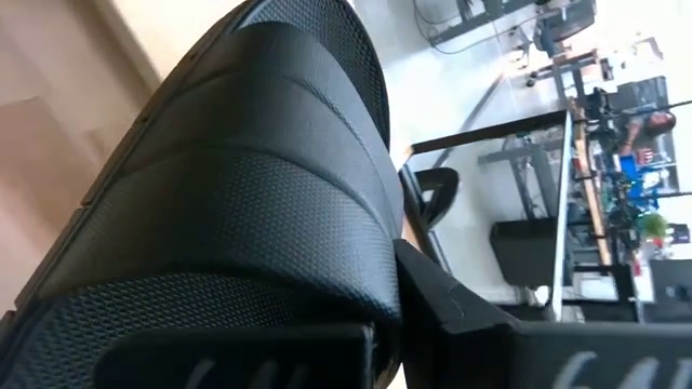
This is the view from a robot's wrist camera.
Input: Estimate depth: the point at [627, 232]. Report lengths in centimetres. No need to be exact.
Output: 338 centimetres
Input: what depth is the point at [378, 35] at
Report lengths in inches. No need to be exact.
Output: 88 inches
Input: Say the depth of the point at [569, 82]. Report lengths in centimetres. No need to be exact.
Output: 354 centimetres
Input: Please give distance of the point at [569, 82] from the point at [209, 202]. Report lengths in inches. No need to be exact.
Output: 169 inches
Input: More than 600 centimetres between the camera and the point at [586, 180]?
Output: no
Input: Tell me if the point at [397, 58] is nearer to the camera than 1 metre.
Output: no
